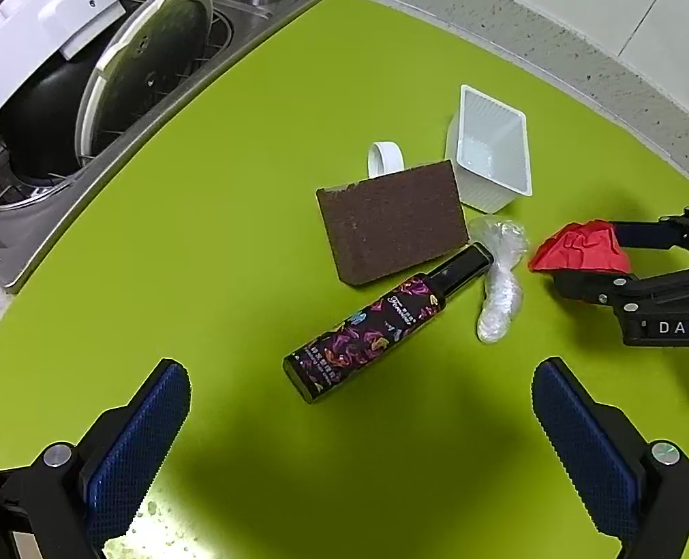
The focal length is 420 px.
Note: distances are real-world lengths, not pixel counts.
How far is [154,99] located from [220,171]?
11.3 cm

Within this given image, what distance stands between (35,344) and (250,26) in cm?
31.9

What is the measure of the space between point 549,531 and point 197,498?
7.06 inches

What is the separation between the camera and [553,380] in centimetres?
9.7

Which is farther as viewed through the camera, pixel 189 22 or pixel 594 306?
pixel 189 22

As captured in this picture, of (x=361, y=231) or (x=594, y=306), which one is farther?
(x=594, y=306)

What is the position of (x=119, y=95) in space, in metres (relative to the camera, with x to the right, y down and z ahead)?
(-0.161, -0.127, 0.244)

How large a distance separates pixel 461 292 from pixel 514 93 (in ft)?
0.752

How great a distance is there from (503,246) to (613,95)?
1.005 ft

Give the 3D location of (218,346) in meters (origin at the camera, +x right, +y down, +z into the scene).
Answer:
(-0.061, 0.033, 0.194)

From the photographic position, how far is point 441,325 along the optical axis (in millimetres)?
221

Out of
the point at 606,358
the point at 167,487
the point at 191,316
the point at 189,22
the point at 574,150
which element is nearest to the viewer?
the point at 167,487

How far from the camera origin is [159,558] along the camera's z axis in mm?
143

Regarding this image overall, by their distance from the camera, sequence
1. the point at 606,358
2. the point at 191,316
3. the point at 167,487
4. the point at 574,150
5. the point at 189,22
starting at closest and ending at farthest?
the point at 167,487 < the point at 191,316 < the point at 606,358 < the point at 189,22 < the point at 574,150

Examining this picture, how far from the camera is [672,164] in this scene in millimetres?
368

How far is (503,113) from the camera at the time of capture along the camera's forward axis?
26.2cm

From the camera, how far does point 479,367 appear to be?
0.214m

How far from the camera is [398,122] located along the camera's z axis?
0.943 feet

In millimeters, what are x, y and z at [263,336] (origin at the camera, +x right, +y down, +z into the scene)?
(-40, 28, 201)

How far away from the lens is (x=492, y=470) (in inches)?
7.44

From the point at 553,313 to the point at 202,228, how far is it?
21.6cm

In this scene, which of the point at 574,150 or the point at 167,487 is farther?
the point at 574,150

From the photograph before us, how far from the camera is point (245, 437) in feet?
0.582
